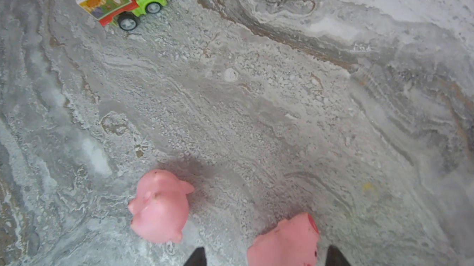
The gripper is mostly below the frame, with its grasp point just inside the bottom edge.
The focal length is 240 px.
(1) Tell me the along-axis distance from the gripper's tips to the small pink plastic pig at <282, 251>.
Solution: 26 mm
(2) Lateral shift needed to align the end effector with the small pink plastic pig at <282, 251>?
Solution: 10 mm right
